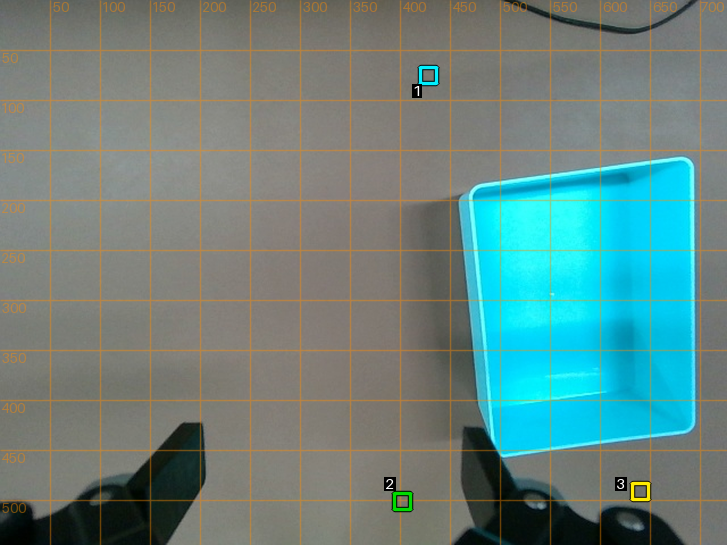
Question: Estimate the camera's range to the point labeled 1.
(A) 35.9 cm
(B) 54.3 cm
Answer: B

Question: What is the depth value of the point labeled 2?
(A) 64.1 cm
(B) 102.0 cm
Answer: A

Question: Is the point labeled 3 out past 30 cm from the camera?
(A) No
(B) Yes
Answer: B

